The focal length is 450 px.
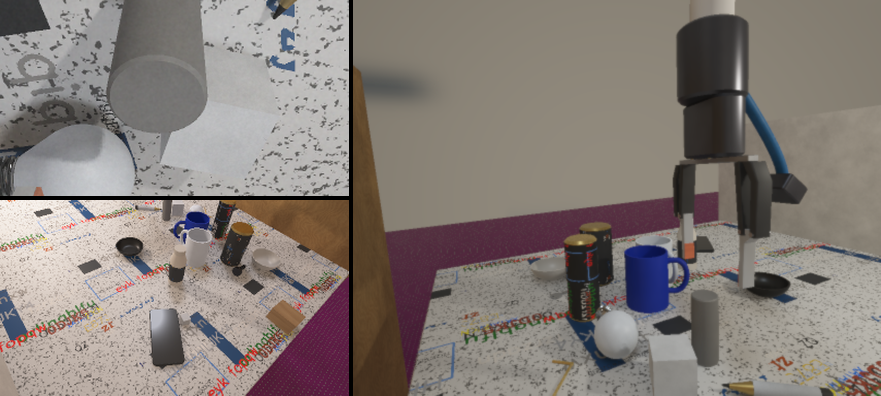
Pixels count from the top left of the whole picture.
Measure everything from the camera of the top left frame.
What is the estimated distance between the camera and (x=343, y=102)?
0.262 meters

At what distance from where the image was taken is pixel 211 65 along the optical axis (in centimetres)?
22.4

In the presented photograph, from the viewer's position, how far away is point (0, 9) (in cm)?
22.6

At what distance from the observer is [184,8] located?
0.168m

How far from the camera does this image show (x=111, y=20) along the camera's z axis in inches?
9.01

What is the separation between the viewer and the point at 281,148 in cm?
28.7

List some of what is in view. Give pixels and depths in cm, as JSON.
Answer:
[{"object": "bulb", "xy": [66, 173], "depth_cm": 23.1}, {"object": "cylinder", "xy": [159, 48], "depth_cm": 14.2}, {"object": "block", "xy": [227, 118], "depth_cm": 20.8}]

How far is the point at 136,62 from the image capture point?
0.459ft
